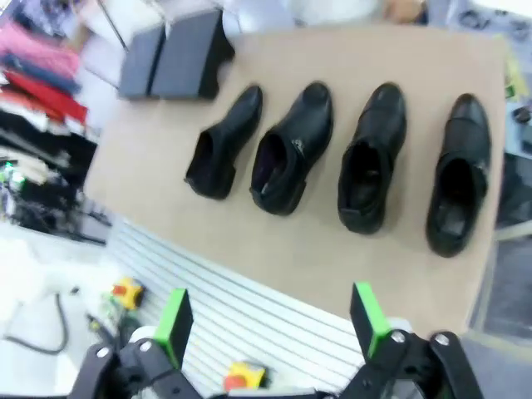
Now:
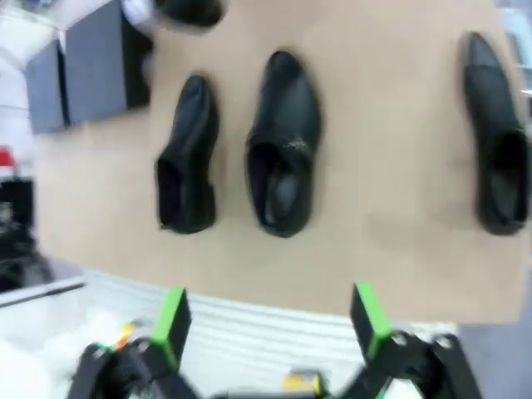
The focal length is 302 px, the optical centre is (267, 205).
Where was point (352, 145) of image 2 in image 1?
hidden
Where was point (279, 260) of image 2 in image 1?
[262, 237]
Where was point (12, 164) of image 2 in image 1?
[84, 123]
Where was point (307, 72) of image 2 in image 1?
[332, 103]
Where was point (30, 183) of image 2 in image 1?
[94, 147]
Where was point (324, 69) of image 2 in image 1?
[344, 104]
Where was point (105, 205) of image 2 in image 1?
[152, 164]
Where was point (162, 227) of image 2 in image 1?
[184, 180]
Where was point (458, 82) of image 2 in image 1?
[445, 133]
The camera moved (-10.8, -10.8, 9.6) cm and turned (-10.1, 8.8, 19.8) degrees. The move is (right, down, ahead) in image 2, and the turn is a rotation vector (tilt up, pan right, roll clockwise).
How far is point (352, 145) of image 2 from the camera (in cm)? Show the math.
In image 1: hidden, so can't triangulate
Depth ≈ 41.1 cm
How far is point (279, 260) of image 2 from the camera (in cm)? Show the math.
In image 1: (262, 237)
Lens distortion: small
Without the rotation = (262, 237) rotated by (10.1, -8.8, -19.8) degrees = (218, 192)
Parallax in y = 192 - 260 = -68 px
Pixels from centre = 192 - 205 = -13 px
Depth = (focal length × move down - pixels from centre × move ahead) / parallax = (302 × (-10.8) - (-13) × 9.6) / (-68) = (-3261.6 - (-124.8)) / (-68) = -3136.8 / (-68) = 46.1 cm
